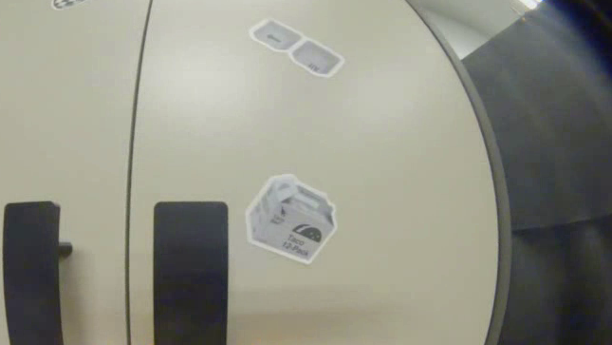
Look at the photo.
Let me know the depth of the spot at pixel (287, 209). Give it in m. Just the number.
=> 0.158
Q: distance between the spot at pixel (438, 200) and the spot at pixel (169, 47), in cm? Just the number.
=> 20.6
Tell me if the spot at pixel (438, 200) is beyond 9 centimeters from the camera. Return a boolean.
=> True
